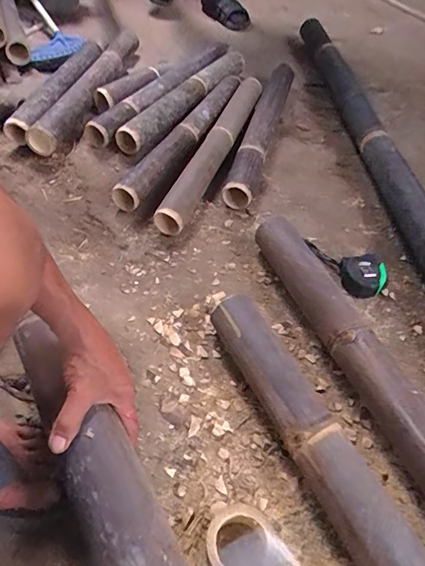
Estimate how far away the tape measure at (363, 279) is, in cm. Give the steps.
Edge pixels: (339, 276), (387, 276)
Physical size: about 8.9 cm
Size in pixels = 387 - 339 = 48 px
Focal length: about 440 px
Distance from the camera = focal length * physical size / size in pixels = 440 * 8.9 / 48 = 81.6 cm
